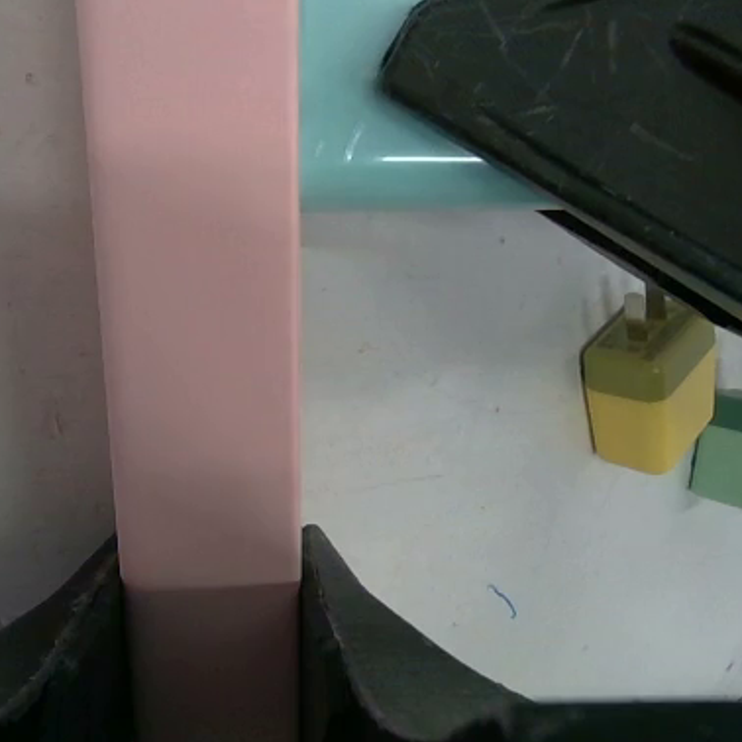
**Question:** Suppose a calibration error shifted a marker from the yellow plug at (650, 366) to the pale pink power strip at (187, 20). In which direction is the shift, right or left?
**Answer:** left

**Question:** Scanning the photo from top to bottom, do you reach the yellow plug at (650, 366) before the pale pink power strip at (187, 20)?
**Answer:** no

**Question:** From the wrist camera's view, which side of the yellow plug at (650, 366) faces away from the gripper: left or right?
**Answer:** right

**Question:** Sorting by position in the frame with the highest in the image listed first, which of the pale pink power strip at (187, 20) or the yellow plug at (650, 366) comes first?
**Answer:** the pale pink power strip

